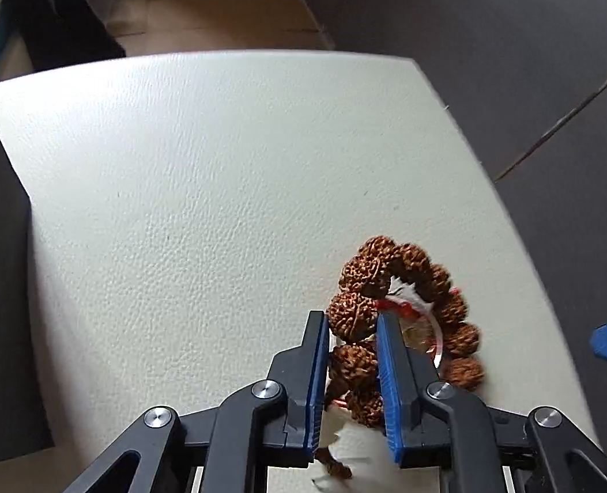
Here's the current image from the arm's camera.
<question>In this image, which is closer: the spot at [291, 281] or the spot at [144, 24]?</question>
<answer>The spot at [291, 281].</answer>
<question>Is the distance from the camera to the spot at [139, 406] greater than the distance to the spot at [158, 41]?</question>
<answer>No.</answer>
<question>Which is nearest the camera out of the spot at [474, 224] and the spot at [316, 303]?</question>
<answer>The spot at [316, 303].</answer>
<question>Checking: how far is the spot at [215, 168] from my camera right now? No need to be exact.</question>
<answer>0.18 meters.</answer>
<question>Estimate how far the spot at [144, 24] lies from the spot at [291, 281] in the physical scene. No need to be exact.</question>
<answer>1.05 meters.</answer>
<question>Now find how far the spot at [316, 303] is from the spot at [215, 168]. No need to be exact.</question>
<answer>0.08 meters.</answer>
